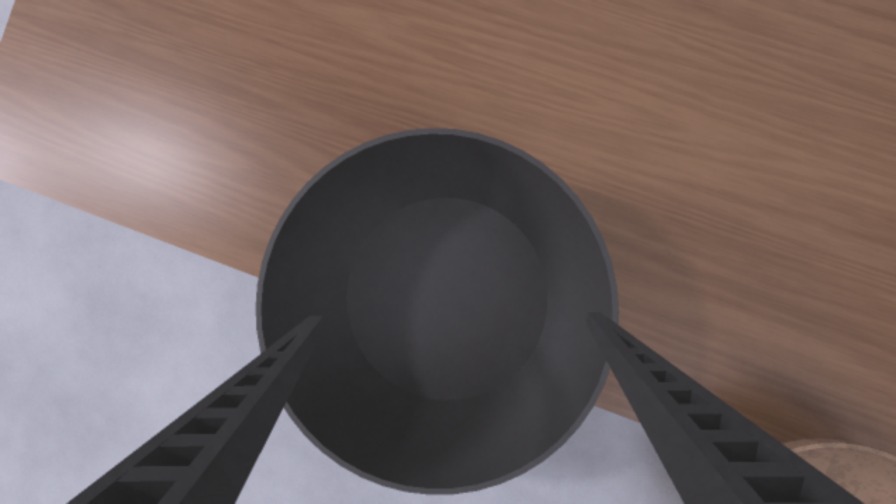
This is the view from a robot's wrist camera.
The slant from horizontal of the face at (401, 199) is 54 deg.
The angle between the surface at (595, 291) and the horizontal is 82 deg.
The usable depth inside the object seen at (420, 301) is 5.6 centimeters.
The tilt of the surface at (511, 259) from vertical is 90 deg.
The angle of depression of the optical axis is 84 deg.
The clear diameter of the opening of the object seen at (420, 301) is 13.5 centimeters.
